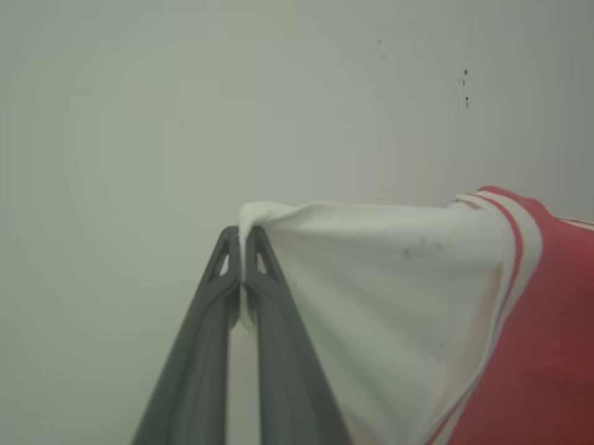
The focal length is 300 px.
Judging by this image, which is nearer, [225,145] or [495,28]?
[225,145]

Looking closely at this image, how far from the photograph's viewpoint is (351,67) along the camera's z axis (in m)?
0.296

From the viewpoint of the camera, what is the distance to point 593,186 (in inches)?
13.14

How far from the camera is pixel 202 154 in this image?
279 millimetres

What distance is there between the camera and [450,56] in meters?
0.349

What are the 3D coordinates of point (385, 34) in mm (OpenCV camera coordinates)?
(91, -193, 315)

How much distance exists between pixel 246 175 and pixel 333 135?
92mm

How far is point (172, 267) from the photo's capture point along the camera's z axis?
0.923 ft

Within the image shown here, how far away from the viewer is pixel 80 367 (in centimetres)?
27.5

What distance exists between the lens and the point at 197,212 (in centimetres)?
28.2

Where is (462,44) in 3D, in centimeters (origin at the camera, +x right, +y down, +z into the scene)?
(19.0, -20.6, 36.1)

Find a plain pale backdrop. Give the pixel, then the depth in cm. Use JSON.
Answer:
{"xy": [47, 155], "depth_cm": 25.8}

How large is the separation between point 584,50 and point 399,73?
214 mm

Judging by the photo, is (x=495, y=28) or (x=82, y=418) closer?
(x=82, y=418)

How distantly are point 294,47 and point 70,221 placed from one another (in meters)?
0.274

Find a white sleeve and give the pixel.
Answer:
[388,291]

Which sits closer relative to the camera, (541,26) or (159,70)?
(159,70)

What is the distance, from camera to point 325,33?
295mm
